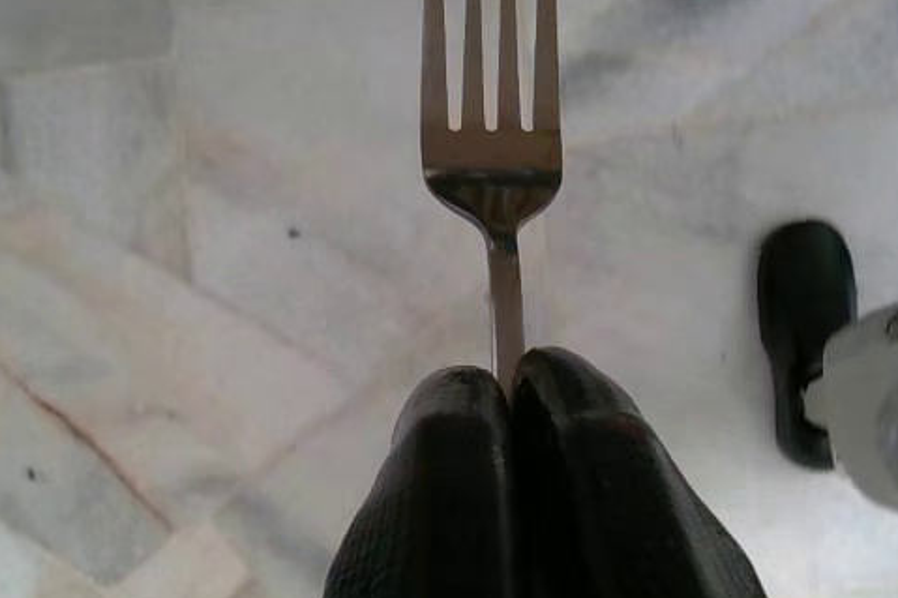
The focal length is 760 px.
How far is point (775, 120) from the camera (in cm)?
60.9
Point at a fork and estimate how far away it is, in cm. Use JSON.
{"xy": [497, 175], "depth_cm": 12.1}
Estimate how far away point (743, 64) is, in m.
0.609
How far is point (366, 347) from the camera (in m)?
0.679
